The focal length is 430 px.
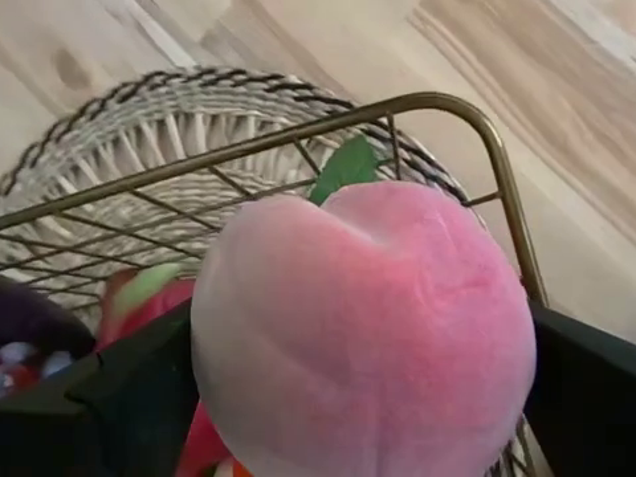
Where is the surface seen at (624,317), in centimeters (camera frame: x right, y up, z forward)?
(16.2, -4.2, 22.5)

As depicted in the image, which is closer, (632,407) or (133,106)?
(632,407)

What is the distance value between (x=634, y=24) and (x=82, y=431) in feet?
0.96

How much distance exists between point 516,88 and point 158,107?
0.21 metres

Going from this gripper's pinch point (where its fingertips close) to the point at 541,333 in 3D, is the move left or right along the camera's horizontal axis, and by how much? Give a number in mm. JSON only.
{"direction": "right", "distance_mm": 34}

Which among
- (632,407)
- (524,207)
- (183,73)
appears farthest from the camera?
(183,73)

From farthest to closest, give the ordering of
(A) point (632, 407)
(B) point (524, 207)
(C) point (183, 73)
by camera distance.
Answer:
(C) point (183, 73), (B) point (524, 207), (A) point (632, 407)

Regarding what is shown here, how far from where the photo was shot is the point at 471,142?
0.24 meters

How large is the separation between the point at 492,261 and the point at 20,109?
339mm

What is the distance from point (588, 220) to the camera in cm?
22.8

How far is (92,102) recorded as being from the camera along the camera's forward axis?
0.932 feet

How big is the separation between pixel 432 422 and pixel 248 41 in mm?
255

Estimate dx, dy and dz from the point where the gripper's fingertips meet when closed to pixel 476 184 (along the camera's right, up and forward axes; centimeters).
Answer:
(7.8, 4.8, 12.9)

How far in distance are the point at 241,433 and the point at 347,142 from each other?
0.18 metres

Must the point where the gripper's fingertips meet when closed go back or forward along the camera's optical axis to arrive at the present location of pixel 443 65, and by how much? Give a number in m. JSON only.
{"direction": "forward", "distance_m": 0.130}

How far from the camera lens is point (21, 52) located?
0.30 metres

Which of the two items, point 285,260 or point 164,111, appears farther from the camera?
point 164,111

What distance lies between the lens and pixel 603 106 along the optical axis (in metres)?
0.23

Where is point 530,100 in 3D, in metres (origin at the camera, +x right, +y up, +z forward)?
(0.114, 0.075, 0.230)

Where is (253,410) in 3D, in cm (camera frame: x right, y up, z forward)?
(-1.1, -2.9, 7.3)

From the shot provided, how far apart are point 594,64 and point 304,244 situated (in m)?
0.23

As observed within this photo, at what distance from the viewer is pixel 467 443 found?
0.228 feet

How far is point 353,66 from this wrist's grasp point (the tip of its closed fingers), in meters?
0.18

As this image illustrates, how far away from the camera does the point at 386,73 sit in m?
0.25

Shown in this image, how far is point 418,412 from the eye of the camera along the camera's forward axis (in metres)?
0.07

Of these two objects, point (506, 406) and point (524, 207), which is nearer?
point (506, 406)

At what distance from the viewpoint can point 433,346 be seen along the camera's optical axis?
6.7cm
